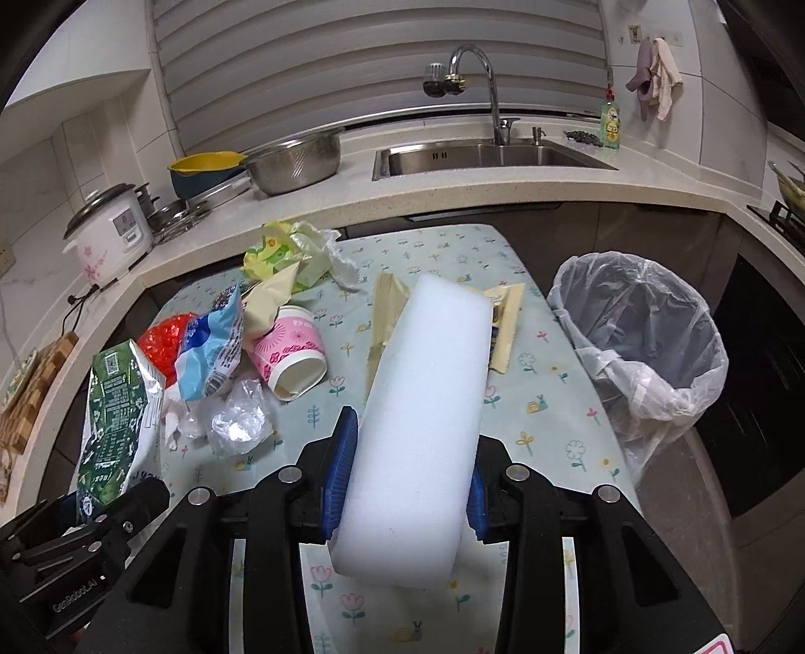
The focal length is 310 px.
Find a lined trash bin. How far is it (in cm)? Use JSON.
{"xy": [644, 334], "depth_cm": 38.9}
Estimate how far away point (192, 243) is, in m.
0.532
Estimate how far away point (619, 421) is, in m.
0.237
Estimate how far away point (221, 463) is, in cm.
23.6
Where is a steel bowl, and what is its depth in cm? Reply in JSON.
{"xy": [292, 164], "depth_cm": 58.2}
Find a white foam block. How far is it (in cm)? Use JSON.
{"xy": [403, 514], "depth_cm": 7.1}
